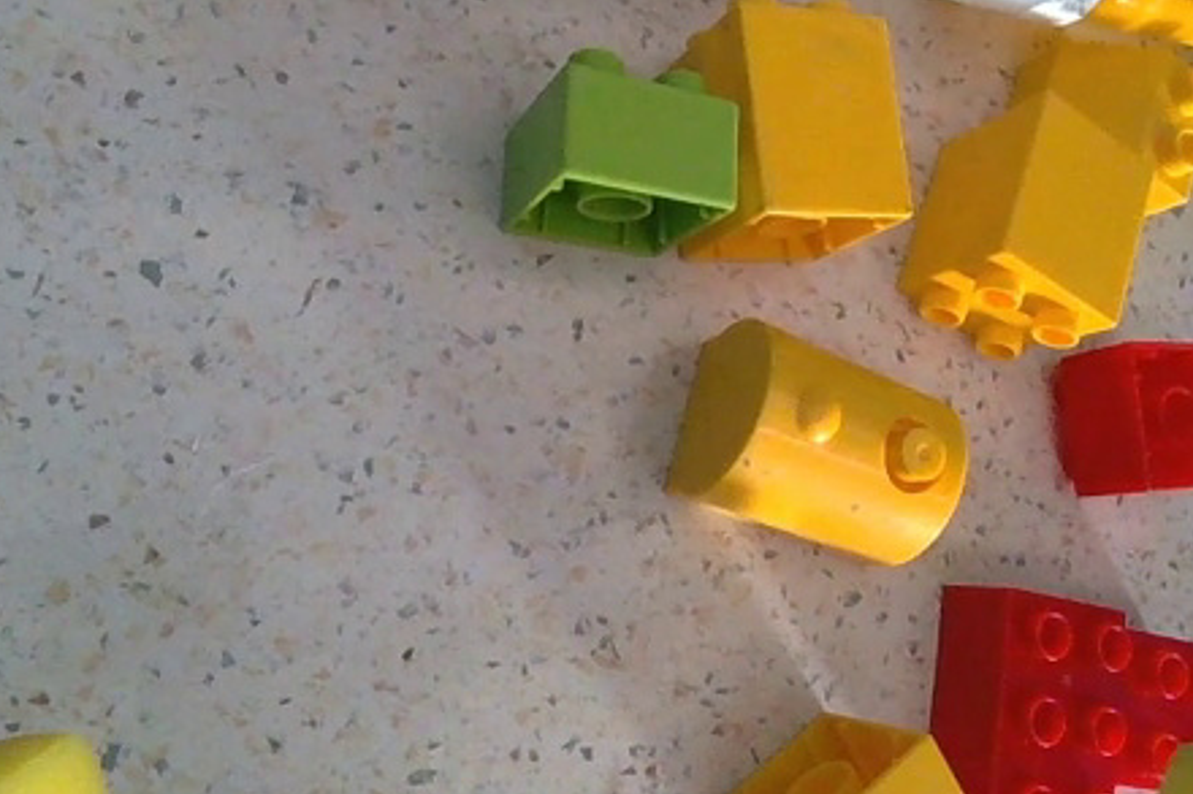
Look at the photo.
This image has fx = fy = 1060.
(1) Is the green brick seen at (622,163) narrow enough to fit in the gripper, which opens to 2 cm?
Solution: no
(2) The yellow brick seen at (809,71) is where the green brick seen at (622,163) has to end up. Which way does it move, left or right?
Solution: right
